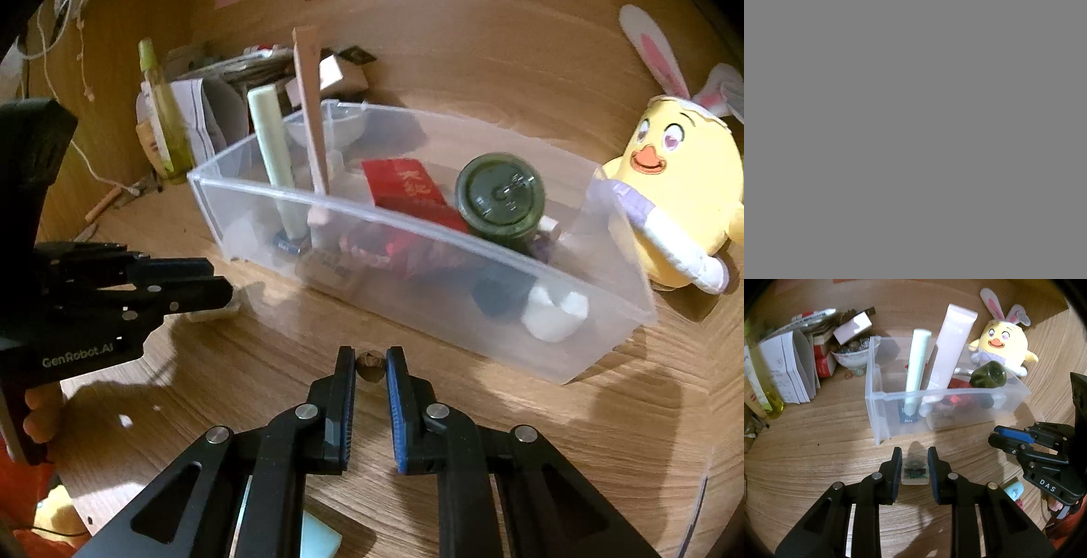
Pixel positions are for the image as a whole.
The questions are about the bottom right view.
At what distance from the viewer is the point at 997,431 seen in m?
0.157

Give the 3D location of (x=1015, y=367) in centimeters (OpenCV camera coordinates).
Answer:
(24.6, -12.3, 23.4)

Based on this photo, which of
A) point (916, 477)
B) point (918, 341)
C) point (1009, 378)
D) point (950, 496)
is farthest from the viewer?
point (1009, 378)

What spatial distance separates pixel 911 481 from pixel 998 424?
186 millimetres

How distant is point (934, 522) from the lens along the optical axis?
104 millimetres

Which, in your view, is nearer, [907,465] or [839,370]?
[907,465]

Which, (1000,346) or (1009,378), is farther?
(1000,346)

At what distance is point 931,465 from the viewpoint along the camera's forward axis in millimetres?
98

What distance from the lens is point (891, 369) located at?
250 millimetres

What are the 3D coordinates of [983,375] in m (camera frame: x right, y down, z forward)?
(0.103, -0.064, 0.176)

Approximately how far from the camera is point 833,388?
0.692 feet

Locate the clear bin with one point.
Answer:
[958, 399]

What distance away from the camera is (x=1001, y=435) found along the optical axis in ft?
0.468

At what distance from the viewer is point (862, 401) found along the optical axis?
199mm

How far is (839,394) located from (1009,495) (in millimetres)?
299

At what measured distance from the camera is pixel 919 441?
16.7 centimetres

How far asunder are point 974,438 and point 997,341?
0.268 metres

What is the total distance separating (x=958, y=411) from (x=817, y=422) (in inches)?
7.89
